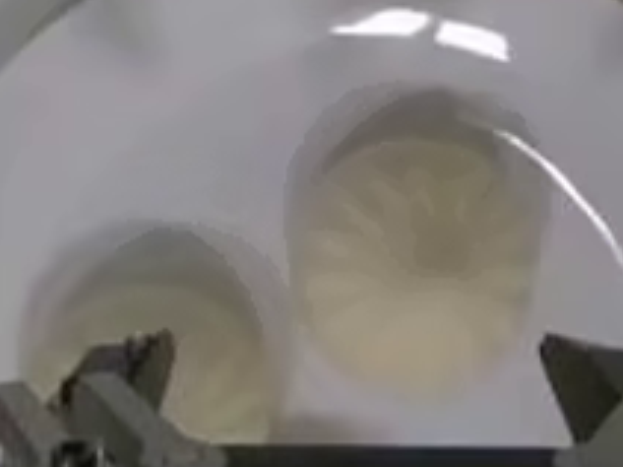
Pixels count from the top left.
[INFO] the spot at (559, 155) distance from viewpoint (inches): 13
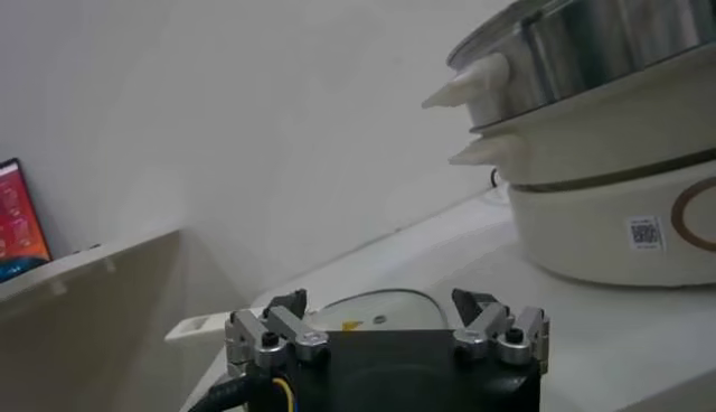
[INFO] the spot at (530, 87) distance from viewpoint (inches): 10
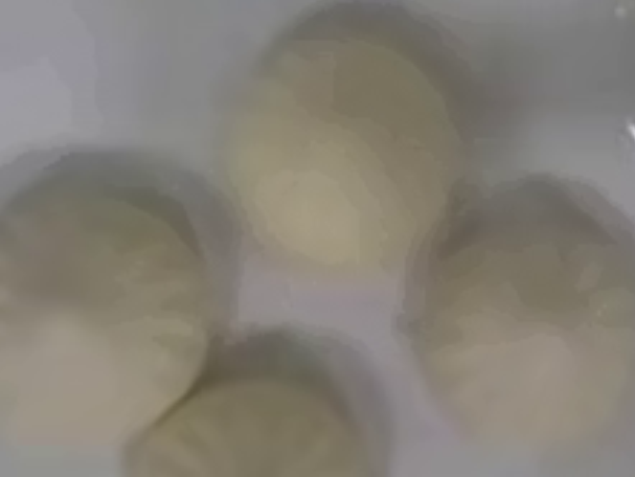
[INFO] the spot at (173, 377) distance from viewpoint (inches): 11
